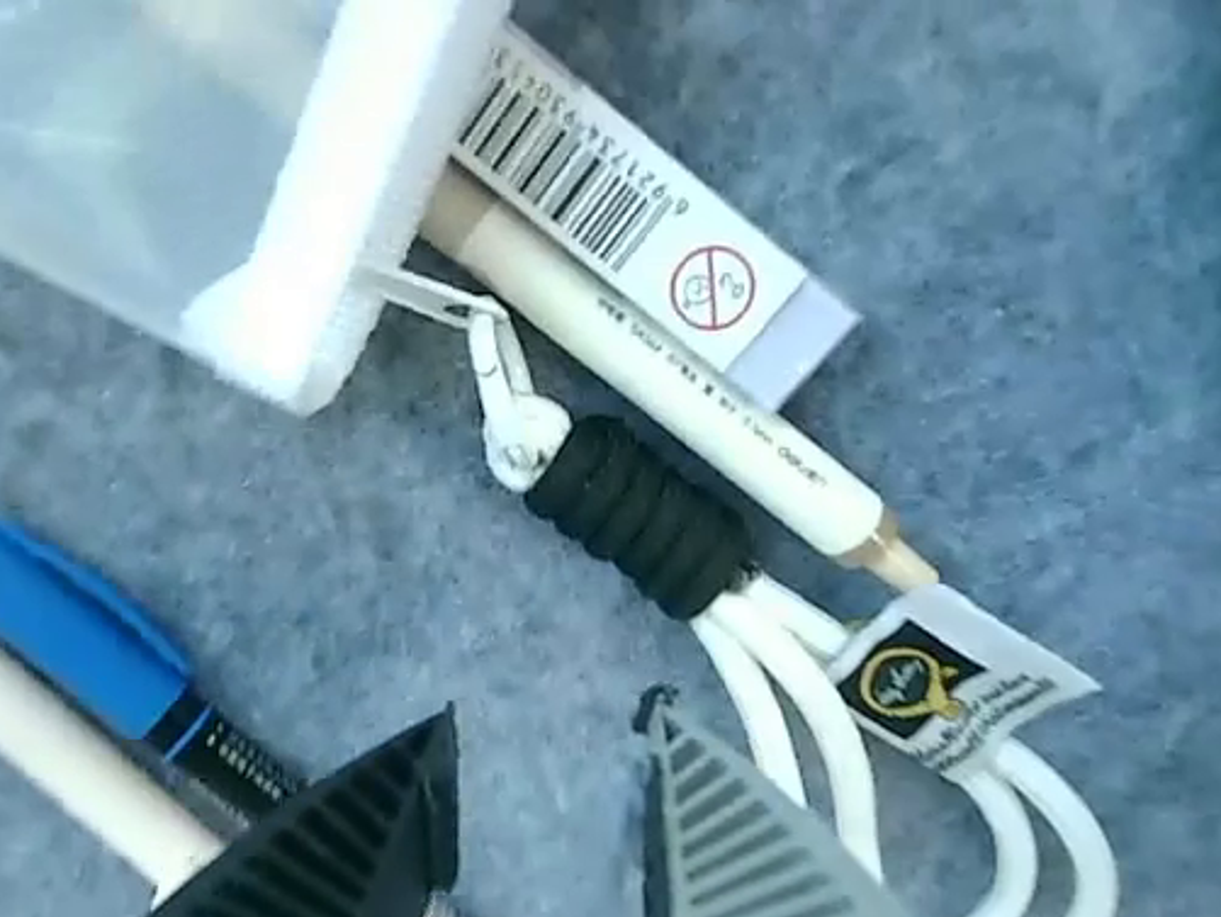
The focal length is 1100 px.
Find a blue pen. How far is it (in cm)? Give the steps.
Location: (35, 597)
Edges: (85, 708), (155, 621)
Size in pixels = √((155 − 85)² + (708 − 621)²) = 112 px
Actual size ≈ 1.6 cm
Distance = focal length × actual size / size in pixels = 1100 × 1.6 / 112 = 15.7 cm
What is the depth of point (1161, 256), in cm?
14.5
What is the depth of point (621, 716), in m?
0.173
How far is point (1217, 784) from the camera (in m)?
0.173
